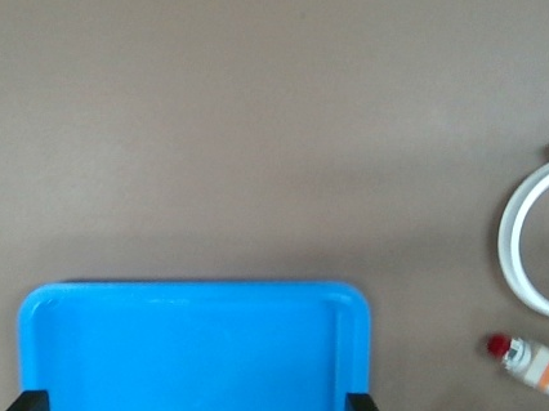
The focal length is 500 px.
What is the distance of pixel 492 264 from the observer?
0.52 metres

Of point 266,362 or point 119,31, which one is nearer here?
point 119,31

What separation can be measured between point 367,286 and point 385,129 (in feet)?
0.51

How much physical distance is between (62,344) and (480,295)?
0.43 meters

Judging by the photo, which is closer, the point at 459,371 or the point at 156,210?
the point at 156,210

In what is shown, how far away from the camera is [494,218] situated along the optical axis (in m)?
0.52

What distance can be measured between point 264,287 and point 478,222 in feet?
0.75

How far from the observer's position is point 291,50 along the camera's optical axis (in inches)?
19.24

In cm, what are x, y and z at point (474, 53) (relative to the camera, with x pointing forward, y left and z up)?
(51.0, -19.3, 14.7)

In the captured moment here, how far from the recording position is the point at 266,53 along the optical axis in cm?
48.6

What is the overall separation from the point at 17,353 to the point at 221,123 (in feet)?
1.01

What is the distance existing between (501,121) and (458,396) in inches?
11.14

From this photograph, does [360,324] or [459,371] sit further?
[459,371]

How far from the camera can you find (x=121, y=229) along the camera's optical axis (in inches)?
18.80

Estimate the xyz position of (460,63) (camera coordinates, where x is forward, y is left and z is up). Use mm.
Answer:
(509, -179, 137)

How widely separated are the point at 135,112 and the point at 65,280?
179mm

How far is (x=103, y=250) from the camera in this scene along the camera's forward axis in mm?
476

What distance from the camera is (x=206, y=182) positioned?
485 mm

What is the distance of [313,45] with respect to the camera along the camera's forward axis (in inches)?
19.33

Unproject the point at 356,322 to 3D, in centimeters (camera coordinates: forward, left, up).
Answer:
(48.3, -7.8, -11.3)

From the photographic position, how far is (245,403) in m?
0.50
